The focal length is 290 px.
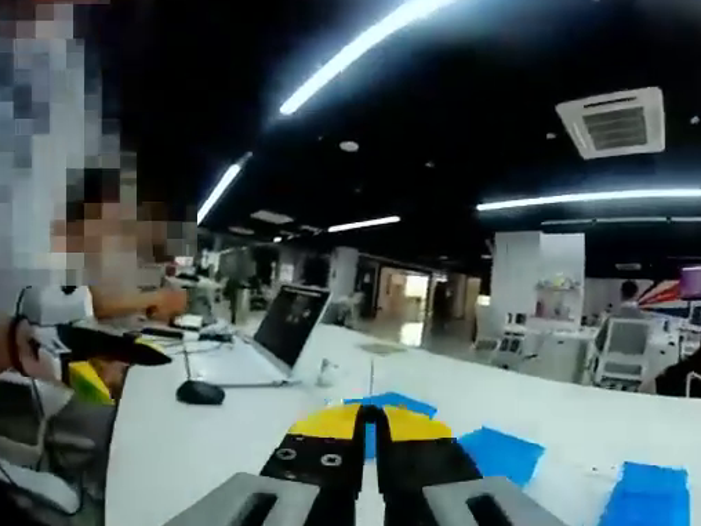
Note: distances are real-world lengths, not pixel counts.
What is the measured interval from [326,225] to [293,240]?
66.4 cm

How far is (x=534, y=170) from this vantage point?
2.702 metres

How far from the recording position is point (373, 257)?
5.055 metres

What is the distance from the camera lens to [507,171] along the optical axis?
2.928 metres

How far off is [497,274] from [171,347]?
5.043 m

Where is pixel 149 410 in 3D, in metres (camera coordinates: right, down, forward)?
(-0.347, 0.246, 0.361)

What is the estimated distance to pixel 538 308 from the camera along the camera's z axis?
333.7cm

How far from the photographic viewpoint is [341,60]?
1733 millimetres

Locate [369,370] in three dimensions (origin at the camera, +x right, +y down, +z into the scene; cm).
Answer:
(5.7, 34.6, 89.1)

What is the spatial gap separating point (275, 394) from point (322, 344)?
2.063 feet

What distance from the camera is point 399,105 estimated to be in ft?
7.605

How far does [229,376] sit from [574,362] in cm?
313.9

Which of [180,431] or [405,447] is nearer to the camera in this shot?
[405,447]

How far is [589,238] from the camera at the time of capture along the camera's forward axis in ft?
12.474

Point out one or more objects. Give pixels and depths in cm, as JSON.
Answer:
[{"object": "black mouse", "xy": [200, 392], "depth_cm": 45.7}, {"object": "laptop", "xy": [267, 338], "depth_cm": 85.7}]

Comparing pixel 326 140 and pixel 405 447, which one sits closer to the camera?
pixel 405 447

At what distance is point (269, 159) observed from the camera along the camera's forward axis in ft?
12.234

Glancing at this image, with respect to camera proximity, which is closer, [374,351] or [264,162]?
[374,351]
